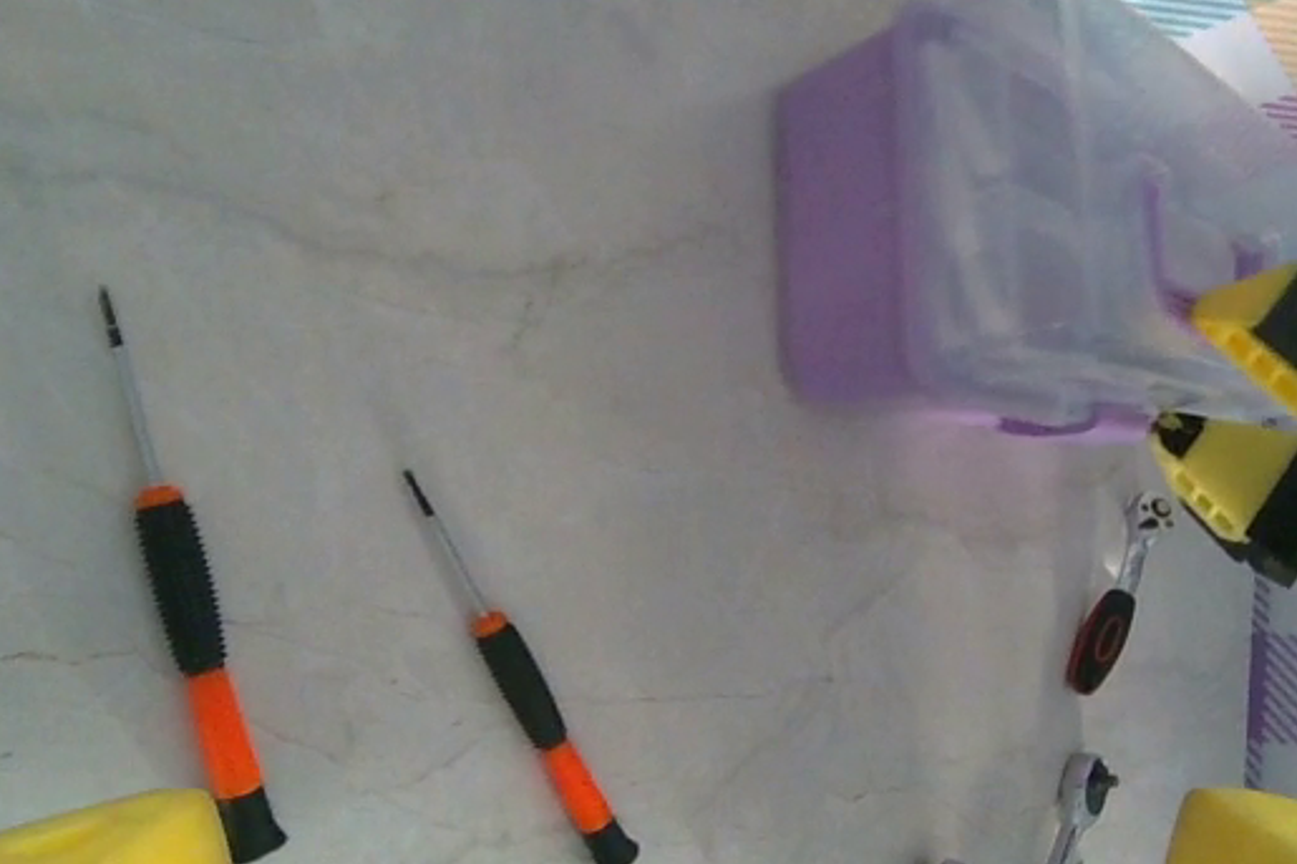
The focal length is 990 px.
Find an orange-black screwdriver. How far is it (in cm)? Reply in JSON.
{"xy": [167, 530], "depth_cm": 23.6}
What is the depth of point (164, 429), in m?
0.247
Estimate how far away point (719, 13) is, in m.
0.394
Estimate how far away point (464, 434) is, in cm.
30.4
